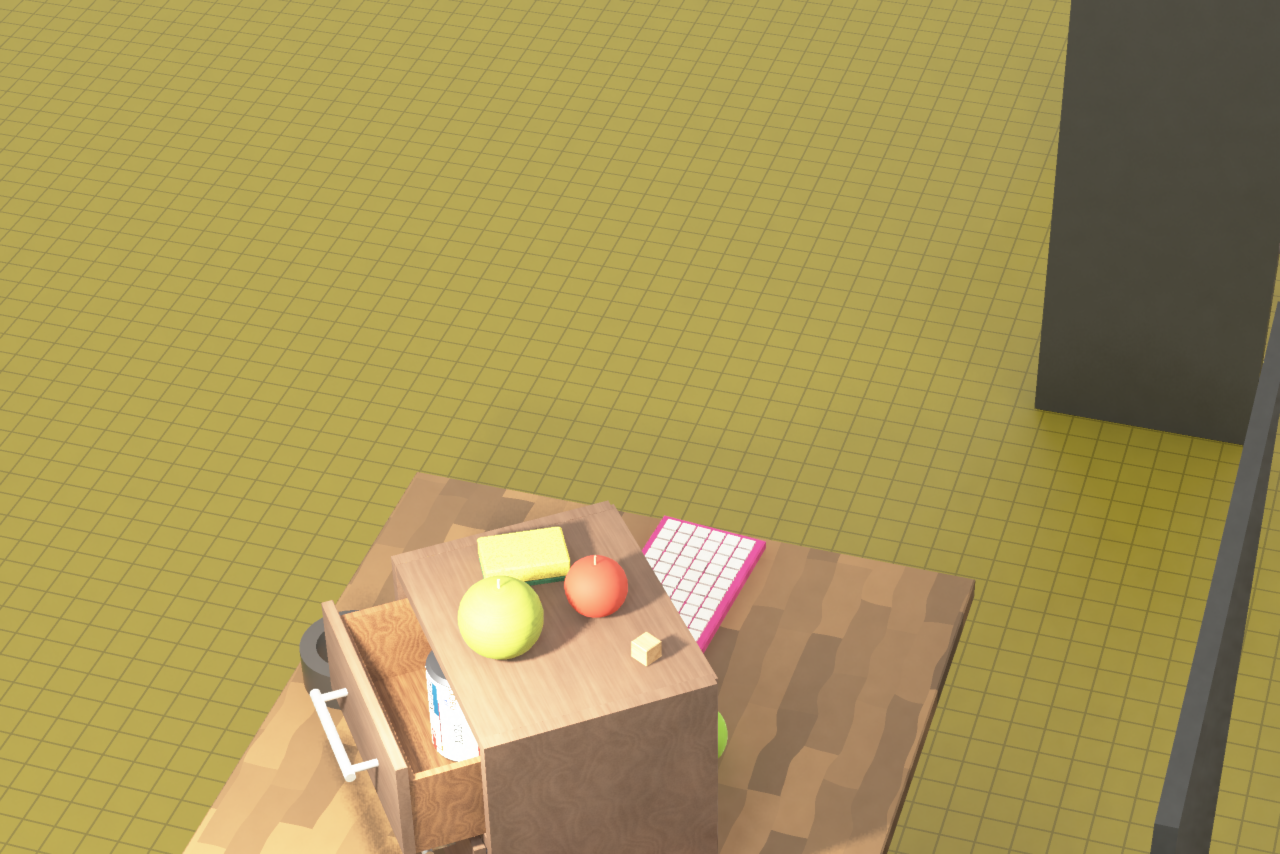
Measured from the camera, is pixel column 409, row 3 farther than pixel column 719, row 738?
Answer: yes
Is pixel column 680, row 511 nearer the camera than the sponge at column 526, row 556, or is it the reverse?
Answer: the sponge at column 526, row 556
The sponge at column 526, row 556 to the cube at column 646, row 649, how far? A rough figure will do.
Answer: 0.2 m
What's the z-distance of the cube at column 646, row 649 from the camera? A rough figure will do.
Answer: 2.6 m
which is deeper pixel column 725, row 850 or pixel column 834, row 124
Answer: pixel column 834, row 124
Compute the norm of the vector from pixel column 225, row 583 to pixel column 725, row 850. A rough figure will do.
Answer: 1.5 m
